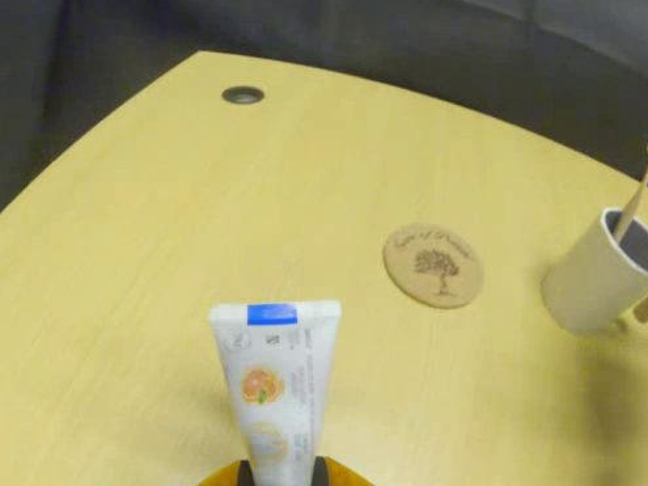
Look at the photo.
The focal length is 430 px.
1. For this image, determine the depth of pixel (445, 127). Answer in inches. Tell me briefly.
Looks like 23.0 inches.
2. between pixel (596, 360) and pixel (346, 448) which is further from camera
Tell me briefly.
Looks like pixel (596, 360).
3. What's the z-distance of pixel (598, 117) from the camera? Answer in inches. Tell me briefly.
Maybe 22.1 inches.
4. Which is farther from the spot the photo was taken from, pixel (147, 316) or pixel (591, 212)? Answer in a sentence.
Pixel (591, 212) is further away.
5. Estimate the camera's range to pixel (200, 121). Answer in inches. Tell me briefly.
20.0 inches or so.
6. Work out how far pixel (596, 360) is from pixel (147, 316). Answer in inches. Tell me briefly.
Straight line: 16.7 inches.
